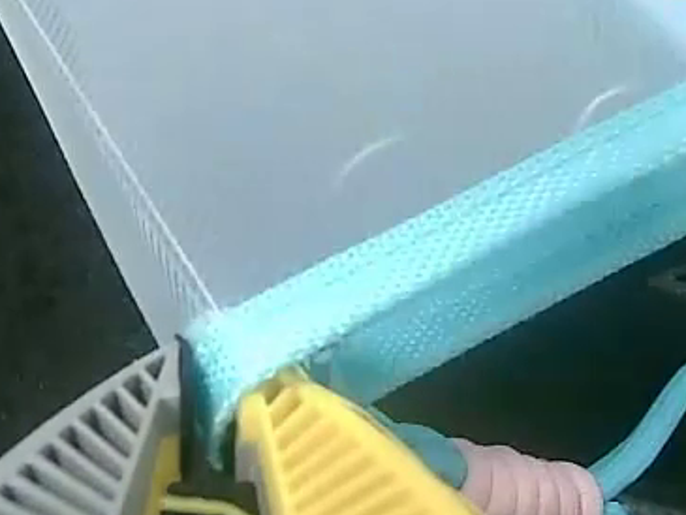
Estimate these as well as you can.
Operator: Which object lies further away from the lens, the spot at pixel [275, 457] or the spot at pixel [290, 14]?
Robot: the spot at pixel [290, 14]
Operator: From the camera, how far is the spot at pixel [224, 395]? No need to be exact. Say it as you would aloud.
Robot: eleven centimetres
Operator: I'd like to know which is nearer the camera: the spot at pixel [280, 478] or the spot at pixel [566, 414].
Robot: the spot at pixel [280, 478]
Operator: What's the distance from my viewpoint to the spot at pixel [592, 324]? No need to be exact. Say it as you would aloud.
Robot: nineteen centimetres
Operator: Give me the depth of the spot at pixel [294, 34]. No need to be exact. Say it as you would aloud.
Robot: nineteen centimetres
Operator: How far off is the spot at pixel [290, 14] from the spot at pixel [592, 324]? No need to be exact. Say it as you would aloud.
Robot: nine centimetres
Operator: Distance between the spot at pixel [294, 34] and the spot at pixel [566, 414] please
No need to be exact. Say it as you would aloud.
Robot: ten centimetres
